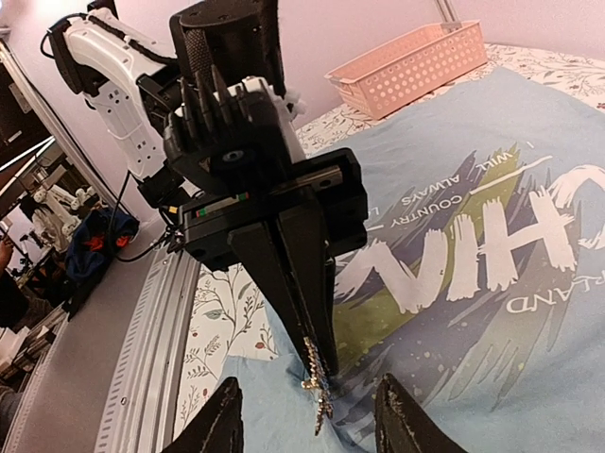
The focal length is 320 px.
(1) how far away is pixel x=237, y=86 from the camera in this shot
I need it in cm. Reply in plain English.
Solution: The depth is 8.5 cm.
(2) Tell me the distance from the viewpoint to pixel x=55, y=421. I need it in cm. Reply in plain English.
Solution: Somewhere near 33.3 cm.
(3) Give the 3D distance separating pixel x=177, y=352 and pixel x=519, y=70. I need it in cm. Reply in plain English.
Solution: 64.9 cm or so.
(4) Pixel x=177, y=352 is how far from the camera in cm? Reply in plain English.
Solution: 32.7 cm or so.
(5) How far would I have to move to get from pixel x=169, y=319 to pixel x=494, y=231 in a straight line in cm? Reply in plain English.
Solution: The distance is about 38.8 cm.
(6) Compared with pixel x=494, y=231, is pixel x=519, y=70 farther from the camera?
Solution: yes
